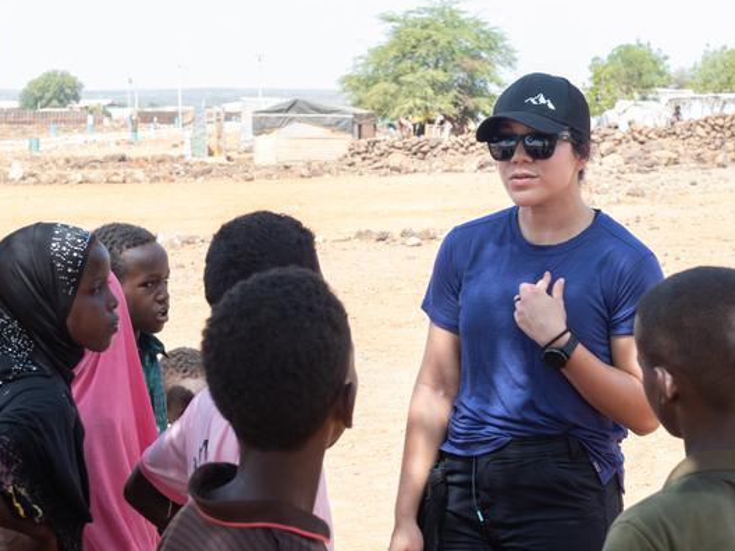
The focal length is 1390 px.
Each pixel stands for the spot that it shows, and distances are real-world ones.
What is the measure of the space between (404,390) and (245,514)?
289 inches

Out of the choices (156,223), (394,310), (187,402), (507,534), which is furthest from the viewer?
(156,223)

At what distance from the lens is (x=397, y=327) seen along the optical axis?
11722mm

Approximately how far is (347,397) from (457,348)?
126 centimetres

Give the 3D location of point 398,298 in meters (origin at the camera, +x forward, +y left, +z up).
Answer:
(13.13, -0.30, -0.22)

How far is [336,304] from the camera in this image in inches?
91.8

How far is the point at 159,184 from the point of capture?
31.0 m

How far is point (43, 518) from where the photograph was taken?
2909mm

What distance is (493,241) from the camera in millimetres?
3450

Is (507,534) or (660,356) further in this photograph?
(507,534)

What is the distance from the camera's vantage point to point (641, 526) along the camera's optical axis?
86.6 inches

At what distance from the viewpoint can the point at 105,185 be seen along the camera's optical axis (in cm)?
3045

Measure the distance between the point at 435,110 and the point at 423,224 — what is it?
1581 inches

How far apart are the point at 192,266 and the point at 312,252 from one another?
40.9 feet

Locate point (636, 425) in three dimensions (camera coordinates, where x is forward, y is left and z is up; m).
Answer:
(3.22, -0.62, -0.35)

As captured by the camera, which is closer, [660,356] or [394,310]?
[660,356]

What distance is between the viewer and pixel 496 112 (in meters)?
3.45

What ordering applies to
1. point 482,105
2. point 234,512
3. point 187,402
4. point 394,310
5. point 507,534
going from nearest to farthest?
point 234,512 < point 507,534 < point 187,402 < point 394,310 < point 482,105

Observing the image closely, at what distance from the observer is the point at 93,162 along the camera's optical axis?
125ft

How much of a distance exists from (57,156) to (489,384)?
44.2m

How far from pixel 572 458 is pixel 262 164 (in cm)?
3540

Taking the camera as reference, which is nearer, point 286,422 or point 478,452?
point 286,422

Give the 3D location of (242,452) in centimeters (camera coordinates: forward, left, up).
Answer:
(225, 20, -29)
